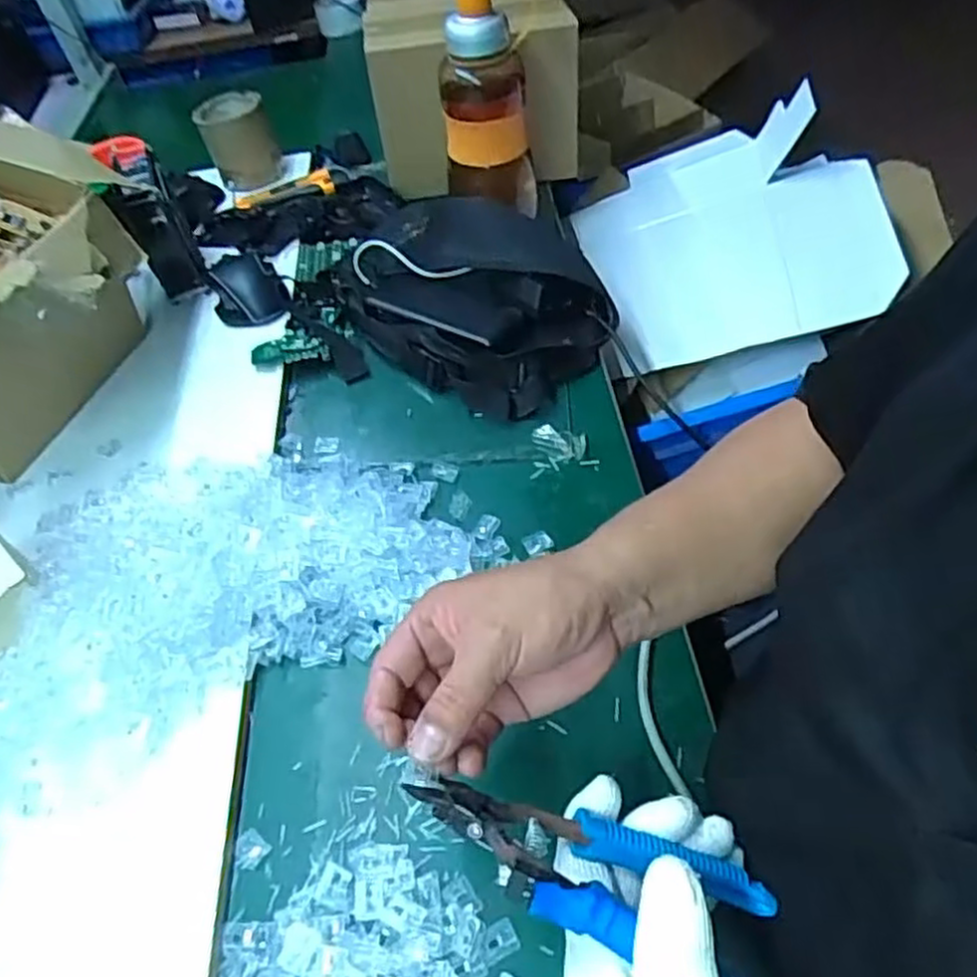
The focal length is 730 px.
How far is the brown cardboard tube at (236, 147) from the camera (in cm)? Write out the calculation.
Edges: (222, 93), (256, 189)
Physical size: about 12.6 cm
Size in the image = sqrt((256 - 222)^2 + (189 - 93)^2) = 102 px
Depth = focal length * physical size / size in the image = 730 * 12.6 / 102 = 90.2 cm
